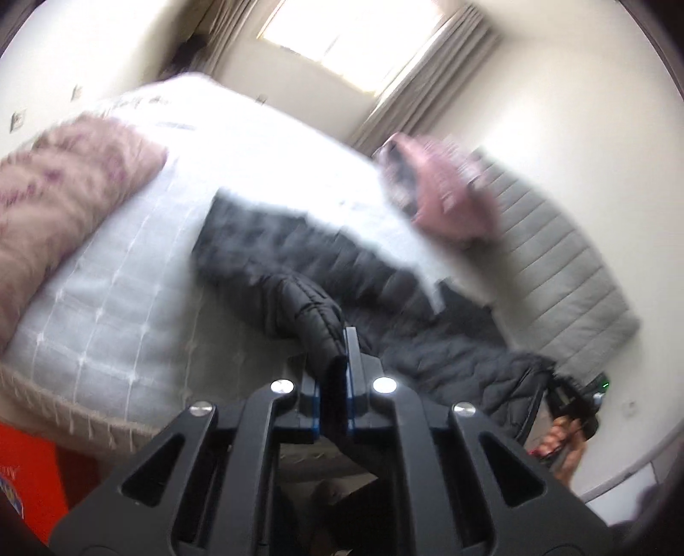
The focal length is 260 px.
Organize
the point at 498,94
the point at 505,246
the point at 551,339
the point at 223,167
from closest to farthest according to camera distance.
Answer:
1. the point at 223,167
2. the point at 551,339
3. the point at 505,246
4. the point at 498,94

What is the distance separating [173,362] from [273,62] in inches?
104.56

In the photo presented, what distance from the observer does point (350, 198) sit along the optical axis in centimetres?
104.1

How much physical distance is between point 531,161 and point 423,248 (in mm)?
1290

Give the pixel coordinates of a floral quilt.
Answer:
(56, 193)

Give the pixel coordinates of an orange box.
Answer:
(30, 475)

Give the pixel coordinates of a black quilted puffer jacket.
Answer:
(299, 274)

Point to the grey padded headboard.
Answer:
(569, 274)

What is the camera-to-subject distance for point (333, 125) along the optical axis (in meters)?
2.450

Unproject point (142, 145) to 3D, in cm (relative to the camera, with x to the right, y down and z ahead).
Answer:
(-38.6, -25.4, 39.3)

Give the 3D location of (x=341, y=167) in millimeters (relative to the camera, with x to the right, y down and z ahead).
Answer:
(53, -536, 1307)

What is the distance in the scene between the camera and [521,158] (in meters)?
1.477

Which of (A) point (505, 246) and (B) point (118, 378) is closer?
(B) point (118, 378)

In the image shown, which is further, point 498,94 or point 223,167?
point 498,94

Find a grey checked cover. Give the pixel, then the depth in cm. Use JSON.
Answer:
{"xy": [120, 308], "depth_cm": 26.9}

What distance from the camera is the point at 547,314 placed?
93.9 cm

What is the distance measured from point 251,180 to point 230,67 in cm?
213.3

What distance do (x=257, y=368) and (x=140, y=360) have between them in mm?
165

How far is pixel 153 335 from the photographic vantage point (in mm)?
282

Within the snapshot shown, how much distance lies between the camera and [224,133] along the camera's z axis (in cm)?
81.1

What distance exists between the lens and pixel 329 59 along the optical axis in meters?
2.028

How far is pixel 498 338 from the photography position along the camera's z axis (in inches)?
31.31
